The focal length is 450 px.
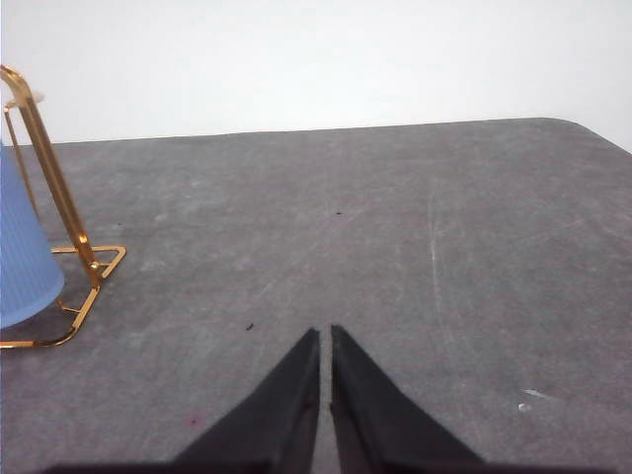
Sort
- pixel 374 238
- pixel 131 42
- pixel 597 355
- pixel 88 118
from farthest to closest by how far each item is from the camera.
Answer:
pixel 88 118 → pixel 131 42 → pixel 374 238 → pixel 597 355

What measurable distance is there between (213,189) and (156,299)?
0.206 meters

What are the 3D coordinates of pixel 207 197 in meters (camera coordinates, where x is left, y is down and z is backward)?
(0.133, -0.044, -0.508)

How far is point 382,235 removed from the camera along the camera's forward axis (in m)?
0.420

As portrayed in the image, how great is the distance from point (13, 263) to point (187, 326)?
11.3cm

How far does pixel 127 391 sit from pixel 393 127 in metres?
0.553

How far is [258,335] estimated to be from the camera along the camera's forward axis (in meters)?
0.310

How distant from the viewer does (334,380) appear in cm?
10.5

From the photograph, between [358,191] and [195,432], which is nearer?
[195,432]

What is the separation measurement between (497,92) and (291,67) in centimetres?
31.5

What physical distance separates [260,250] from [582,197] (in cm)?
33.8

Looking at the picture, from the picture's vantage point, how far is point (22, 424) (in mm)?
255

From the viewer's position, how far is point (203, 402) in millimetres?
264

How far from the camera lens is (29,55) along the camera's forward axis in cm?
63.9

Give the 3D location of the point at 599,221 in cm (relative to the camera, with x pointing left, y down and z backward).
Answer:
(-26.0, -1.3, -42.5)

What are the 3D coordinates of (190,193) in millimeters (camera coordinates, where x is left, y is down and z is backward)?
(157, -50, -521)

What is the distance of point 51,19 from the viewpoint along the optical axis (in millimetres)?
617

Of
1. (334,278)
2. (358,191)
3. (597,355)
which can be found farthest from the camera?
(358,191)

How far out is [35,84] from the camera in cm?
66.0

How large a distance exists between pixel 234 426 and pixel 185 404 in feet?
0.686

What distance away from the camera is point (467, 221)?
0.436 metres

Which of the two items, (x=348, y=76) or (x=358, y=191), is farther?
(x=348, y=76)

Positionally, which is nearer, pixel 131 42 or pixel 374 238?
pixel 374 238
